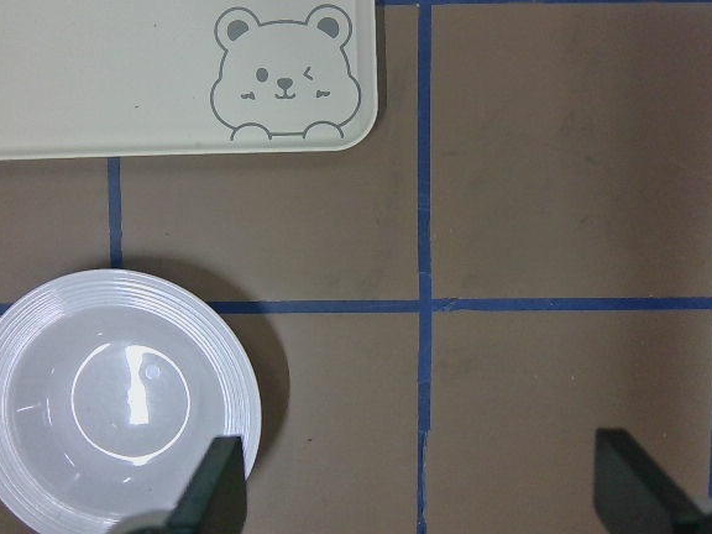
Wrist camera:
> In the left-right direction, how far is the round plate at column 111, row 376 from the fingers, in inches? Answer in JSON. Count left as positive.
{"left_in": 8.7}
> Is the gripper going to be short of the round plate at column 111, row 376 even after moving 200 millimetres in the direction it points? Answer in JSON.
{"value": true}
